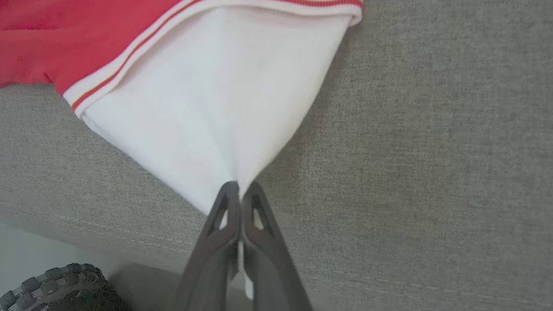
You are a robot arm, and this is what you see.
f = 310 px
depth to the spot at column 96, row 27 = 158 millimeters.
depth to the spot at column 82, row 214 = 190 millimeters.
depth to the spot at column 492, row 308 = 124 millimeters.
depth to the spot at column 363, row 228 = 133 millimeters.
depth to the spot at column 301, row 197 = 138 millimeters.
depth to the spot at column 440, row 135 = 117 millimeters.
